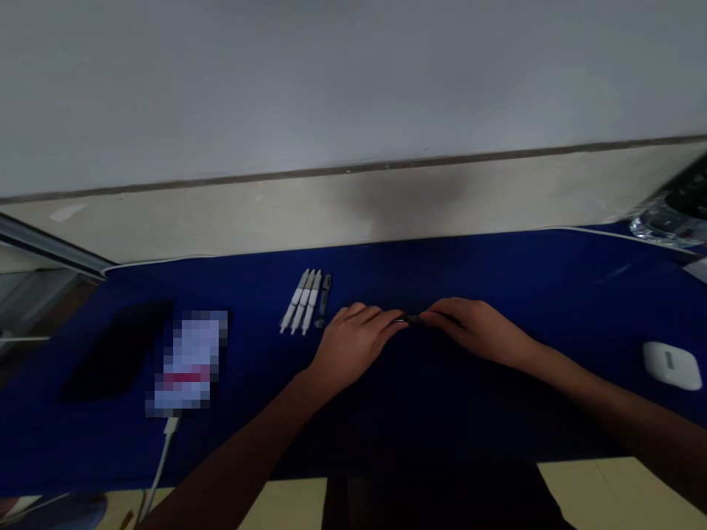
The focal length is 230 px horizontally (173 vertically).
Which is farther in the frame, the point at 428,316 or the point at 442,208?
the point at 442,208

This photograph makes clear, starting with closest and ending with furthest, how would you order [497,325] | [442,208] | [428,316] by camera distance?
[497,325]
[428,316]
[442,208]

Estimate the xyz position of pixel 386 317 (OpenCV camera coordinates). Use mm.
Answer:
(43, 86, 286)

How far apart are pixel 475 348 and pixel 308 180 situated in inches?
13.79

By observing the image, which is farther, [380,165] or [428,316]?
[380,165]

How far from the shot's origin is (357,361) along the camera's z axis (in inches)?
9.93

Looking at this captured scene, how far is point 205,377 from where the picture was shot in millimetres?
314

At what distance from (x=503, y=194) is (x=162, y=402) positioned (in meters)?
0.599

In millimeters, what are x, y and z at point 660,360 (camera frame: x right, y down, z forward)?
(355, 147, 224)

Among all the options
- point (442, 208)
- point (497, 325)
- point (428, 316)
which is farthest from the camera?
point (442, 208)

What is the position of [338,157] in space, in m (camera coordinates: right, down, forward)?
(-0.017, -0.191, 0.312)

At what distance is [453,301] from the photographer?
0.897 ft

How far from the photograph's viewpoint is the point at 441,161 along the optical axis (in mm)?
303

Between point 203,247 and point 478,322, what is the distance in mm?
487

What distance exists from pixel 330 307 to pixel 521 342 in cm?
25.9

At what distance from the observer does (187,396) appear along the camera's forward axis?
12.37 inches

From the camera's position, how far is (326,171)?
0.321 metres

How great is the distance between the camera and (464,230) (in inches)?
16.13

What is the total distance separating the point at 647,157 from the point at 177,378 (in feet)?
2.453

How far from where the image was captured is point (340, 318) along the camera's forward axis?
0.965ft

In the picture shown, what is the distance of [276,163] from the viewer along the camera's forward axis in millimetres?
325

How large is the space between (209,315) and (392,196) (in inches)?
14.39

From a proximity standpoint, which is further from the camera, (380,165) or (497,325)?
(380,165)
